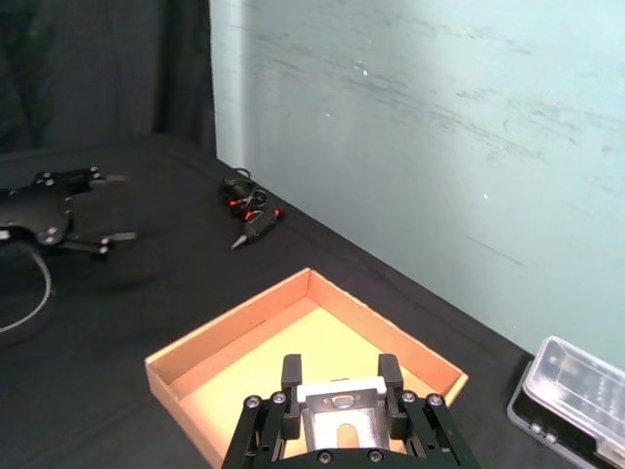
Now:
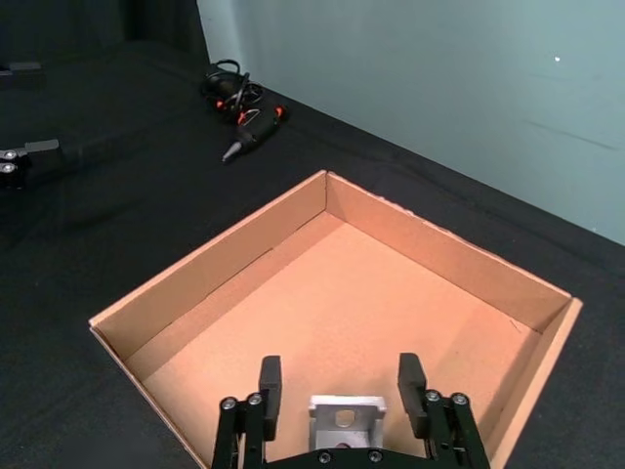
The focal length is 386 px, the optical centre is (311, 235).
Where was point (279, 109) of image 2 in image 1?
[277, 211]
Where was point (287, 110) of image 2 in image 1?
[282, 212]
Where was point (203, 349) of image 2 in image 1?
[214, 388]
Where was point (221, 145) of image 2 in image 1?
[229, 233]
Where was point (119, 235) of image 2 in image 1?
[152, 299]
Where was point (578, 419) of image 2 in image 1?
hidden
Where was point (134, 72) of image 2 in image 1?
[161, 163]
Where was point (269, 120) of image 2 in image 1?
[268, 219]
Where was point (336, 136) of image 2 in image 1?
[318, 237]
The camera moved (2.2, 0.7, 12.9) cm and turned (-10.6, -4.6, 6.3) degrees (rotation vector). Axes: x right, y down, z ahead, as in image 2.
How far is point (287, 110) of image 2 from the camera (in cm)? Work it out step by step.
Same point in image 1: (282, 212)
Lens distortion: small
Corrected for the turn = (282, 212) rotated by (10.6, 4.6, -6.3) degrees = (306, 141)
Parallax in y = 141 - 110 = 31 px
Pixels from centre = 141 - 235 = -94 px
Depth = (focal length * move down - pixels from centre * move ahead) / parallax = (386 * 0.7 - (-94) * 12.9) / 31 = (270.2 - (-1212.6)) / 31 = 1482.8 / 31 = 47.8 cm
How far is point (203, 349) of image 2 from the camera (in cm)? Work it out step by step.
Same point in image 1: (214, 388)
Lens distortion: small
Corrected for the turn = (214, 388) rotated by (10.6, 4.6, -6.3) degrees = (263, 316)
Parallax in x = 263 - 203 = 60 px
Pixels from centre = 263 - 311 = -48 px
Depth = (focal length * move right - pixels from centre * move ahead) / parallax = (386 * 2.2 - (-48) * 12.9) / 60 = (849.2 - (-619.2)) / 60 = 1468.4 / 60 = 24.5 cm
